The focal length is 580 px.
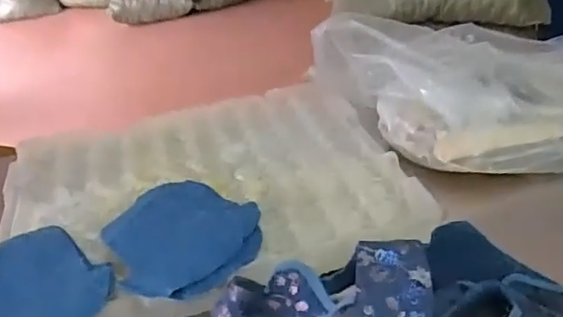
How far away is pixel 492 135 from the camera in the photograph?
0.652m

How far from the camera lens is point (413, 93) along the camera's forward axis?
27.55 inches

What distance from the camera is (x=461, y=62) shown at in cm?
78.1

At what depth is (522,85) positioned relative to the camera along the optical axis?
0.725 m

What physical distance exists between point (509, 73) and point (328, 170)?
0.274 meters

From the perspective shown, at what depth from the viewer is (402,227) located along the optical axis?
57.2cm

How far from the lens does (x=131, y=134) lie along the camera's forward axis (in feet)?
2.555

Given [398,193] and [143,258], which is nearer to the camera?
[143,258]

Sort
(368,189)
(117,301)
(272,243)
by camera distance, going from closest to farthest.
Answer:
(117,301) → (272,243) → (368,189)

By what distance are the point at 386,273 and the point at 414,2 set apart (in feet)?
7.529

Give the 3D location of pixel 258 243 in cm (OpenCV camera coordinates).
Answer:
(-2.3, 8.2, 55.8)

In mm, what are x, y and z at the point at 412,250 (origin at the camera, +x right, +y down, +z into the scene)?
(99, 69, 434)

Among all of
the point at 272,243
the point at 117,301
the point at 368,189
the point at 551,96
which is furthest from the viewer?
the point at 551,96

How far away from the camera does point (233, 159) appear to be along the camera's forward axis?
0.724 metres

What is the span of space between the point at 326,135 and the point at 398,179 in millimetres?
134

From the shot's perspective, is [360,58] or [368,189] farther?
[360,58]

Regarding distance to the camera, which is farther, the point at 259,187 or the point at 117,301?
the point at 259,187

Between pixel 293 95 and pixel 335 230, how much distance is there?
32.7 cm

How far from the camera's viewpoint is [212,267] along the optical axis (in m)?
0.527

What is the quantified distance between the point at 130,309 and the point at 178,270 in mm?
53

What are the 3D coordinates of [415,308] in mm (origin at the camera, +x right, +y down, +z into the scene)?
(94, 106, 408)

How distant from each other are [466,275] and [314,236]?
15.1 centimetres

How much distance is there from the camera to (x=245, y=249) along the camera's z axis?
0.549m
